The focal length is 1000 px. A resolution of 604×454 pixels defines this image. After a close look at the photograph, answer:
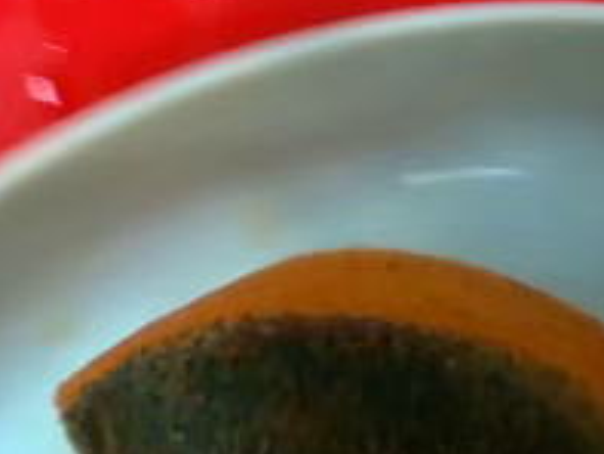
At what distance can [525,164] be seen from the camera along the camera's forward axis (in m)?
0.101

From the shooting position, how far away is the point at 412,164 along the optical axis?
0.100 meters

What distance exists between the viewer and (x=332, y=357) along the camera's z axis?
78 mm

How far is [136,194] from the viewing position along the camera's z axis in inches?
3.72

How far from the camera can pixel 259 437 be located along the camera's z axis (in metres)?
0.077

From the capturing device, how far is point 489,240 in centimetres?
10.1

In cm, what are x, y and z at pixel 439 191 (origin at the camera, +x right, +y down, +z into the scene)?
(1.4, -0.3, 10.0)

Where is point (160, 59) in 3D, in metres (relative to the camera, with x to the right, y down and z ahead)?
(-0.014, -0.016, 0.100)

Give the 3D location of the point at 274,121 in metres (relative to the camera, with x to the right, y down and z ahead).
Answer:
(-0.003, -0.010, 0.097)

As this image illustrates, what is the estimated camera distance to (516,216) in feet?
0.333

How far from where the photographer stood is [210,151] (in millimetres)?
96

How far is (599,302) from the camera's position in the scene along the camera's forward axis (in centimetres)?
10.3
